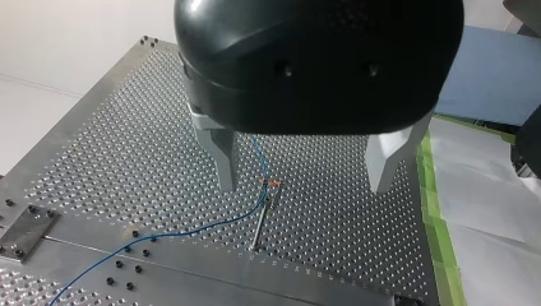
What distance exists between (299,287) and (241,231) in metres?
0.142

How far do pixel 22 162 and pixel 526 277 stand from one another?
38.46 inches

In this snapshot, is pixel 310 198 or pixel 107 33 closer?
pixel 310 198

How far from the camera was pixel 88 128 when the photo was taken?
809mm

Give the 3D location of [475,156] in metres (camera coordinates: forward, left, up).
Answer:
(1.046, -0.538, 0.024)

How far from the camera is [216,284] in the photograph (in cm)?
60.9

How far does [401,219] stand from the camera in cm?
79.8

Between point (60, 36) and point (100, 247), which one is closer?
point (100, 247)

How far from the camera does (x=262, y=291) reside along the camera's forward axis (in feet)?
2.023

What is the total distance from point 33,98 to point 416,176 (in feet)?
5.970

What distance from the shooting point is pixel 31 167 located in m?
0.703

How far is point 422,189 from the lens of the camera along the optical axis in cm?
88.7

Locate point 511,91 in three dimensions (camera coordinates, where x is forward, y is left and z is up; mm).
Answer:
(1235, -749, 235)

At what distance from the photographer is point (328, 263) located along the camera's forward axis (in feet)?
2.239

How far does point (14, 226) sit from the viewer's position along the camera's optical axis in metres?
0.607

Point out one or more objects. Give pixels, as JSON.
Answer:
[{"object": "blue cable", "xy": [192, 232]}]

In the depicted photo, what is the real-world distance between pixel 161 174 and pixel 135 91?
0.290 meters

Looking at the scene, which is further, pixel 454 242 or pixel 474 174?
pixel 474 174
